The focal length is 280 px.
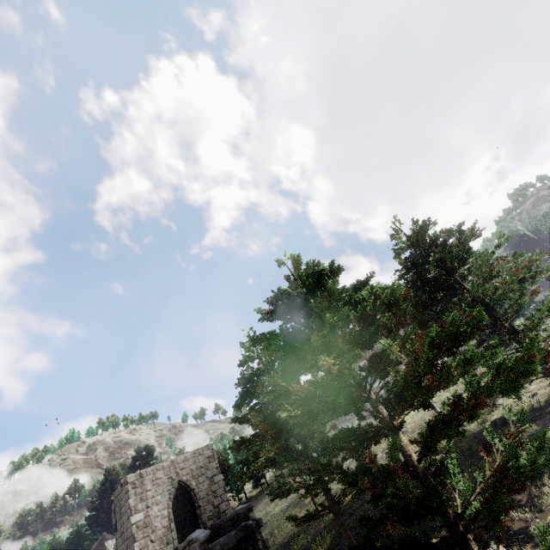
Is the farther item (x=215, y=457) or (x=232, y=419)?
(x=215, y=457)

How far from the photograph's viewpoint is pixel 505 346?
16.4m

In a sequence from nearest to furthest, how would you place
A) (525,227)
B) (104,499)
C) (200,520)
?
(200,520), (104,499), (525,227)

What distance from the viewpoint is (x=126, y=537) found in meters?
16.3

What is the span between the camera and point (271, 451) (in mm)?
5910

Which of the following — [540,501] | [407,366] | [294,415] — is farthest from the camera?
[540,501]

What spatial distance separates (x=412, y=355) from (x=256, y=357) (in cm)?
1246

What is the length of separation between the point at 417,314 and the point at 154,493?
19.0m

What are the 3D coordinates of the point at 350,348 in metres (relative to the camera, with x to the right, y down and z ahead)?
(1.80, 1.76, 6.58)

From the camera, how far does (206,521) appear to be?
17531 millimetres

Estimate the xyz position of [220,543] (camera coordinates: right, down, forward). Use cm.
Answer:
(-255, 1255, 1285)

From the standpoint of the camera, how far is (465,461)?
14.7 m

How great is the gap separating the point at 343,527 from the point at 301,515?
14646 millimetres

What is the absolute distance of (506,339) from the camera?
1346 cm

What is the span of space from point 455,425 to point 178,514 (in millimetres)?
25381

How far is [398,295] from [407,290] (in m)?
0.48

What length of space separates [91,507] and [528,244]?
264 ft

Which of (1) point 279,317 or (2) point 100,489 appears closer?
(1) point 279,317

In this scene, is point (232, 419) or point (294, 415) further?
point (232, 419)

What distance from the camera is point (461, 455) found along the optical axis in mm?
15211

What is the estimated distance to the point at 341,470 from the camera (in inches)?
242

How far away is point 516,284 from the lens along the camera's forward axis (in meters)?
11.6

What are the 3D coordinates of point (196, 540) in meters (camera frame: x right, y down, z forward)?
(-3.55, 11.98, 12.43)
